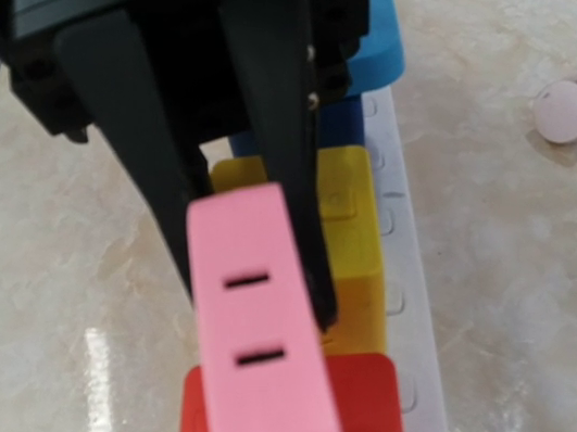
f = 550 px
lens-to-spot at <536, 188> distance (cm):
29.6
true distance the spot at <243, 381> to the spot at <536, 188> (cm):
27.1
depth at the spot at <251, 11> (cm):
11.5
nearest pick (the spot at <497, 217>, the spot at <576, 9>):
spot at <497, 217>
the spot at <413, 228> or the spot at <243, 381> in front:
spot at <243, 381>
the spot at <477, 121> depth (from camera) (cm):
33.7
